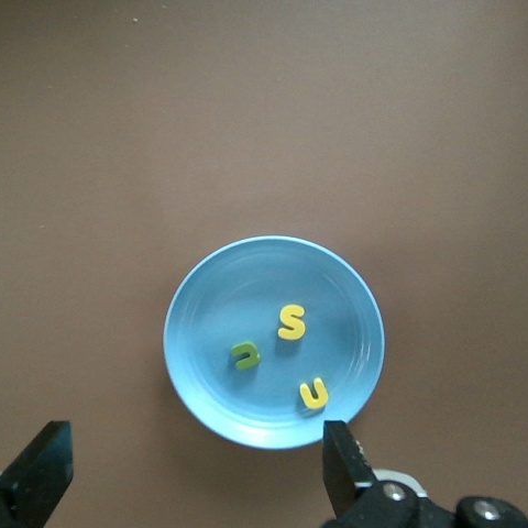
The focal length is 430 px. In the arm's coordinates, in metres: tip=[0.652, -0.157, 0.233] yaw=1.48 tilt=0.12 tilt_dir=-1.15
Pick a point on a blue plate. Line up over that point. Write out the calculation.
Blue plate: at (228, 303)
Where the gripper would land: (241, 298)
Error right in the picture ≈ -0.013 m
Error up in the picture ≈ -0.003 m
Picture right, in the arm's axes = (cos(yaw), sin(yaw)) = (cos(1.48), sin(1.48)) = (0.091, 0.996)
Picture up, in the arm's axes = (-sin(yaw), cos(yaw)) = (-0.996, 0.091)
Move = error right × picture right + error up × picture up = -0.013 × (0.091, 0.996) + (-0.003) × (-0.996, 0.091) = (0.002, -0.013) m
Goal = tip + move = (0.652, -0.157) + (0.002, -0.013) = (0.654, -0.170) m
Distance to move = √(0.002² + (-0.013)²) = 0.013 m
Lined up to begin with (within 0.02 m)? 0.013 < 0.02, so yes
